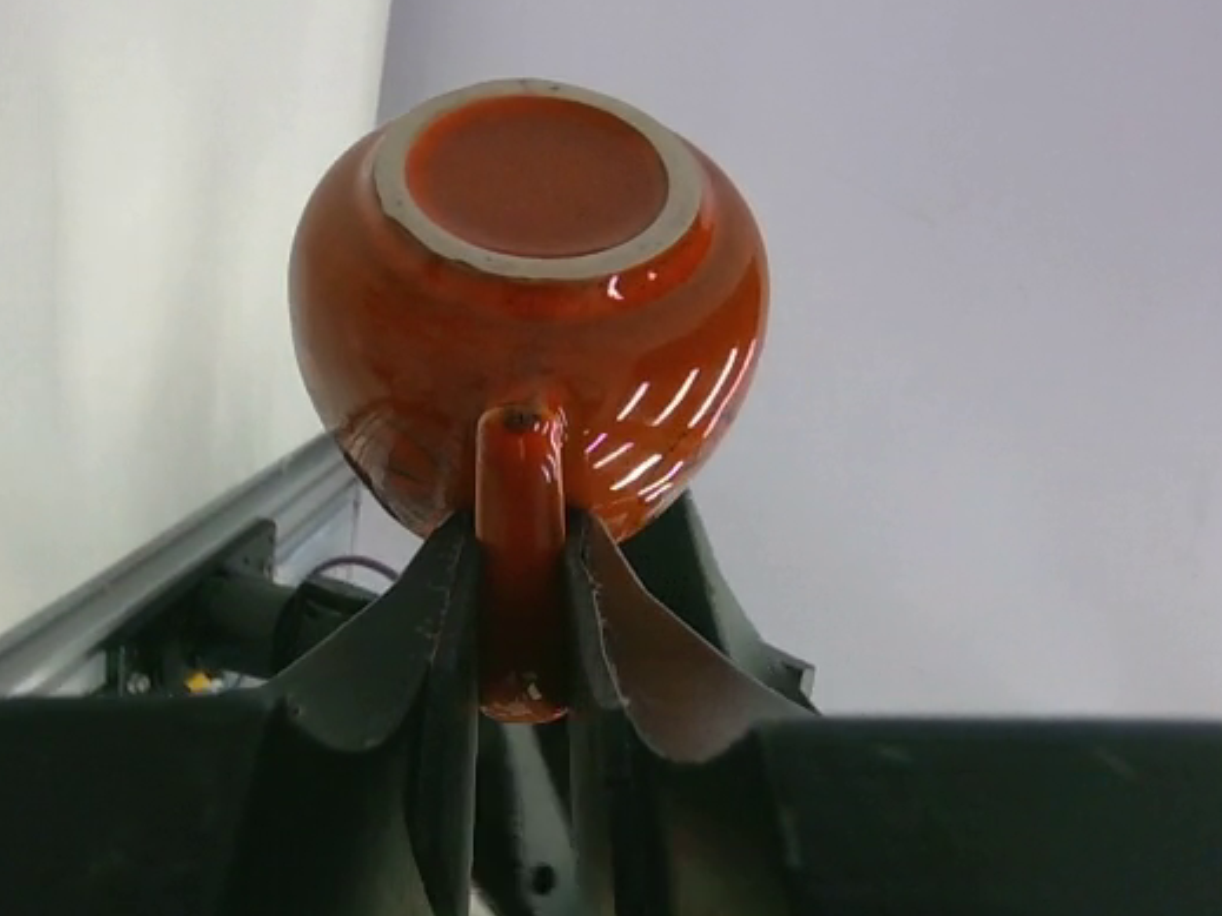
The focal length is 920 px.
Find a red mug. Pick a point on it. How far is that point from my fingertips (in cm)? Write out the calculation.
Where the fingertips would meet: at (521, 534), depth: about 14.9 cm
Red mug: at (533, 283), depth: about 13.4 cm
Ahead = object depth - fingertip depth = 13.4 - 14.9 = -1.5 cm
Right of the fingertips: about 0.2 cm
Down from the fingertips: about -3.8 cm
Straight-line distance = sqrt(ahead^2 + right^2 + down^2) = sqrt((-1.5)^2 + 0.2^2 + (-3.8)^2) = 4.1 cm
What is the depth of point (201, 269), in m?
0.529
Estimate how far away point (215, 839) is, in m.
0.033
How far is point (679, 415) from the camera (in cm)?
13.9
